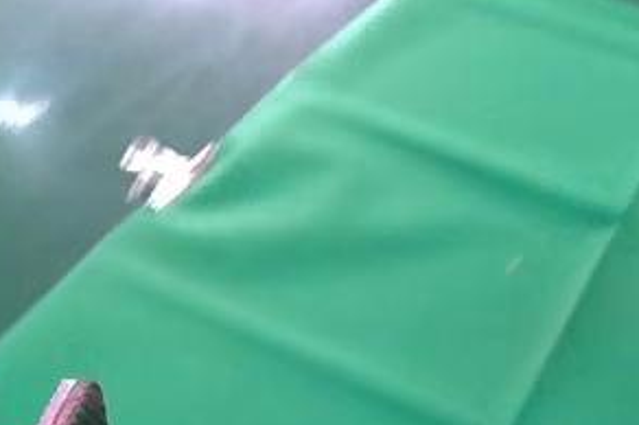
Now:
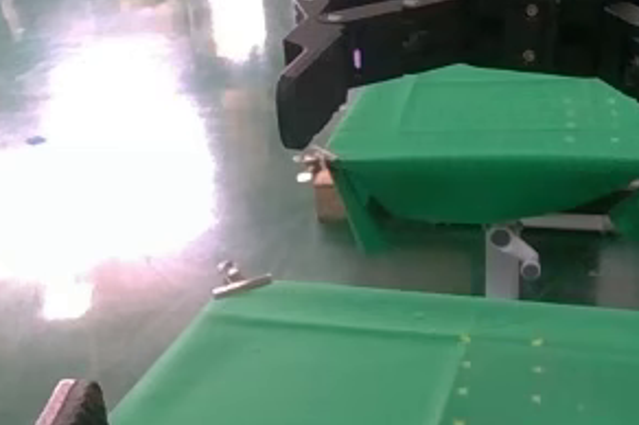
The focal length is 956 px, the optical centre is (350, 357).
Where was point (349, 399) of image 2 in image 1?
[564, 101]
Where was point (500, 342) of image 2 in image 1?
out of view
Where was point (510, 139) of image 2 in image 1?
out of view
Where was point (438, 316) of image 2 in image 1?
out of view
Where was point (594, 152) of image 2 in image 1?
out of view
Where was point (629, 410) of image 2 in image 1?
out of view
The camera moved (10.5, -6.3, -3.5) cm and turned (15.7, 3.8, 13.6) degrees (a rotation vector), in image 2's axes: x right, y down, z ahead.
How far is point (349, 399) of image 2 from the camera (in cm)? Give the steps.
Same point in image 1: (564, 101)
Lens distortion: small
Without the rotation = (564, 101) rotated by (-15.7, -3.8, -13.6) degrees = (459, 335)
Parallax in x = 459 − 349 = 110 px
Pixels from centre = 459 − 350 = 109 px
Depth = (focal length × move right − pixels from centre × move ahead) ÷ parallax = (956 × 10.5 − 109 × (-3.5)) ÷ 110 = (10038 − (-381.5)) ÷ 110 = 10419.5 ÷ 110 = 94.7 cm
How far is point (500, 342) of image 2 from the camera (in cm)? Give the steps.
Same point in image 1: out of view, so can't triangulate
Depth by eye ≈ 101.1 cm
